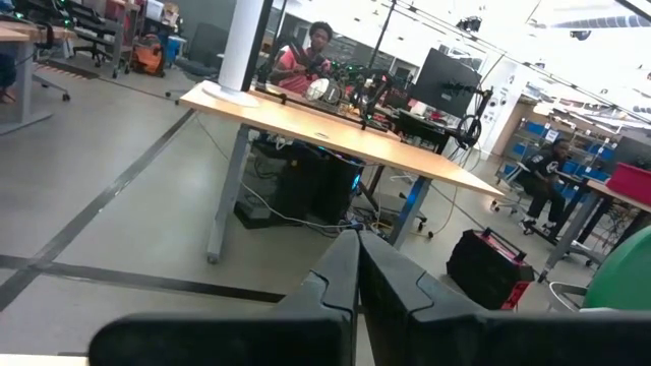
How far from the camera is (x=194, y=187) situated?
2399mm

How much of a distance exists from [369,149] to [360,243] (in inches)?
65.32

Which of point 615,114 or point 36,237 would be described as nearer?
point 36,237

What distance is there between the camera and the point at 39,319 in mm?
1152

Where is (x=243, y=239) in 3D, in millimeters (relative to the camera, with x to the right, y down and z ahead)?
(-518, 325, 2016)

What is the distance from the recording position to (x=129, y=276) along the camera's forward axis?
146.0 centimetres

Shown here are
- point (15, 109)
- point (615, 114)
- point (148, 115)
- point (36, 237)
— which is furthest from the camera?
point (615, 114)

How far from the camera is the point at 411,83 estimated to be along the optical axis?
273.0 centimetres

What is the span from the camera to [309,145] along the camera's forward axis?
223.3 centimetres

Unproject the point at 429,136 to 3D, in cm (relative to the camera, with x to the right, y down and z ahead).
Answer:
(87.8, -43.0, 285.1)

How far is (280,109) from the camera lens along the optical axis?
1.93 meters

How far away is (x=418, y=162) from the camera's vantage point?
191.1 cm

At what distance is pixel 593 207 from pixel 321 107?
8.188 feet

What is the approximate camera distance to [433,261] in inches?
103.00

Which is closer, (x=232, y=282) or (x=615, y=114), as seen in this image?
(x=232, y=282)

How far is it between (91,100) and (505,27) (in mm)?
5421

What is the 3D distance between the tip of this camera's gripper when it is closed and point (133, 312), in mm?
1507

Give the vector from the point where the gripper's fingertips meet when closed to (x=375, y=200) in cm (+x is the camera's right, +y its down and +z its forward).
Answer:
(43.1, 11.5, 296.2)

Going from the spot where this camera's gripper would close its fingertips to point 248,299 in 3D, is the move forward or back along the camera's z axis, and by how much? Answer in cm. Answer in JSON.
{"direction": "forward", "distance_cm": 146.6}

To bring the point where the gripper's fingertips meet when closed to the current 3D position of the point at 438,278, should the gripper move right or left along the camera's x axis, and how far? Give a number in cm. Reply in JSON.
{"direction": "right", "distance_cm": 79.4}

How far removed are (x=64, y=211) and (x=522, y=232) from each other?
15.007 feet

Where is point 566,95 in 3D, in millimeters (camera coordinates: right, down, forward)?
(3490, -1342, 4788)

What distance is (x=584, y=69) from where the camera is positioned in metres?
4.70

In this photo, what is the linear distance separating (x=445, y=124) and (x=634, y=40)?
3840 millimetres

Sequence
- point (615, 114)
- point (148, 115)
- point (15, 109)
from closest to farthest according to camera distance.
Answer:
point (15, 109) → point (148, 115) → point (615, 114)

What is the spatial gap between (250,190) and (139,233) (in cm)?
67.2

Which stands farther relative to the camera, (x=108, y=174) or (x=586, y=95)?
(x=586, y=95)
